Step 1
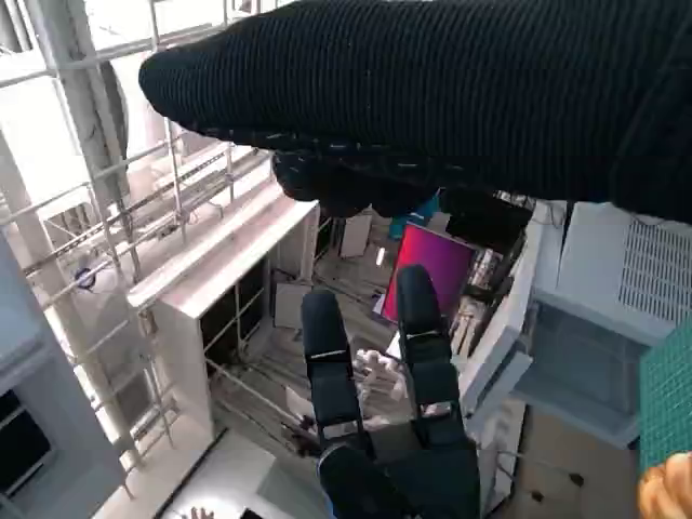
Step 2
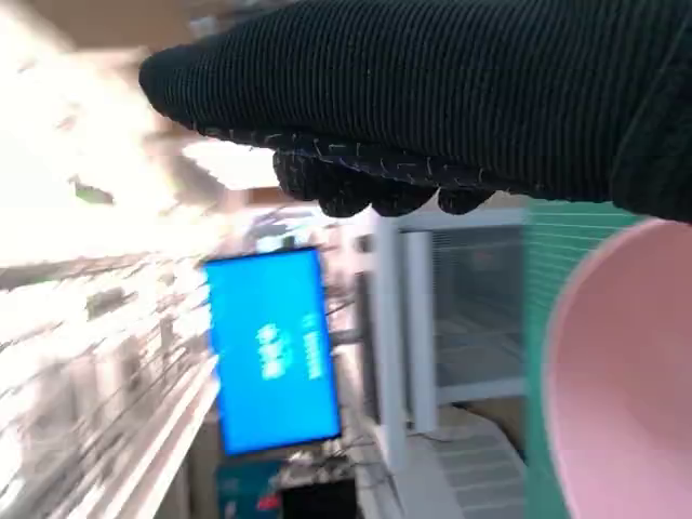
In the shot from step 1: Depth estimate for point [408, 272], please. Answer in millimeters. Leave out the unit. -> 187
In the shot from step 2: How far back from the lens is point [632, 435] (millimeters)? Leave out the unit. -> 205
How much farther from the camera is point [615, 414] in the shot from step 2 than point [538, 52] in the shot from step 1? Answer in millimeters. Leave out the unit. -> 150
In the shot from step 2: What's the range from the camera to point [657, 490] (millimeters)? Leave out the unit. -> 196
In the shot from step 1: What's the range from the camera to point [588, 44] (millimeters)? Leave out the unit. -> 56
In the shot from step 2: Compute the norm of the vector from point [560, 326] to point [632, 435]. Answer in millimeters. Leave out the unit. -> 60
